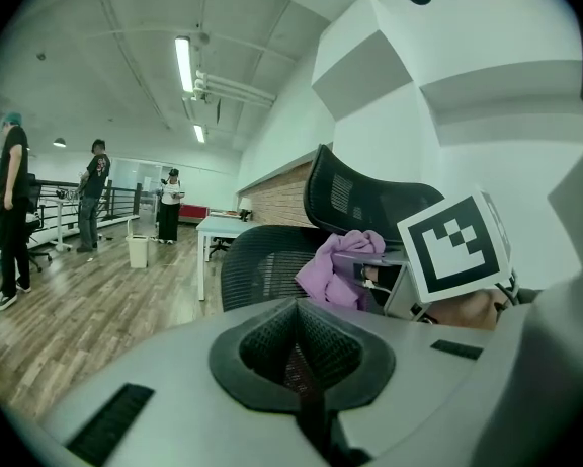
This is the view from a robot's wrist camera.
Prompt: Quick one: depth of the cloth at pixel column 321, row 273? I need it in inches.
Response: 7.8 in

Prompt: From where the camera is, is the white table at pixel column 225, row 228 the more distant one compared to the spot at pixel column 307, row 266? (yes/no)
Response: yes

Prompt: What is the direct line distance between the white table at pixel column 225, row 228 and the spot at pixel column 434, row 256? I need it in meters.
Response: 1.560 m

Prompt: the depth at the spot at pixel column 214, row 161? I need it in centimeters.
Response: 408.3 cm

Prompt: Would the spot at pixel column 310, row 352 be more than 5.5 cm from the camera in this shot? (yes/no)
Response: yes

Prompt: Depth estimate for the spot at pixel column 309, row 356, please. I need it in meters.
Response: 0.091 m

